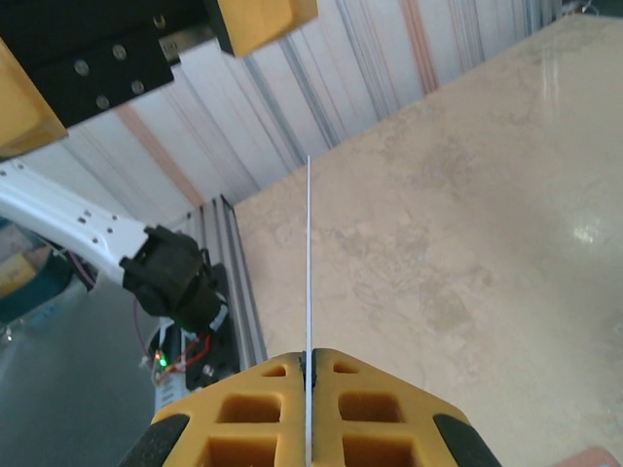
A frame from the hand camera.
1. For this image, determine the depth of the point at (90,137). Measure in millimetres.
659 mm
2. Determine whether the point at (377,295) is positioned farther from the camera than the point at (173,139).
no
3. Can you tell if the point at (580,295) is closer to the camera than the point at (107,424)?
yes
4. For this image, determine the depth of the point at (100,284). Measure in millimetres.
736 mm
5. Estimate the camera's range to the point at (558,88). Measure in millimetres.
560 mm
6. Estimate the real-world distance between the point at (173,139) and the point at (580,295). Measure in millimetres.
647 mm
